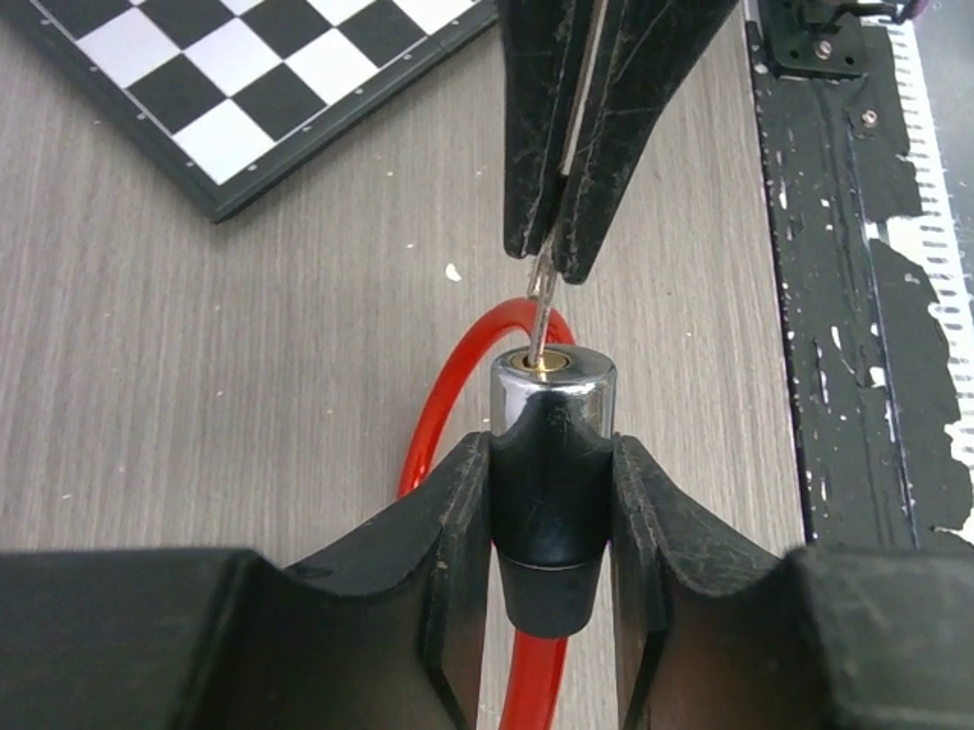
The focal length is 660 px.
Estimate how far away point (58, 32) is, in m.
0.33
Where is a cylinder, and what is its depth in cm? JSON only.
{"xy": [556, 396], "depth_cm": 11.9}
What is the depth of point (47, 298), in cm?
31.9
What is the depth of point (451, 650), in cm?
8.1
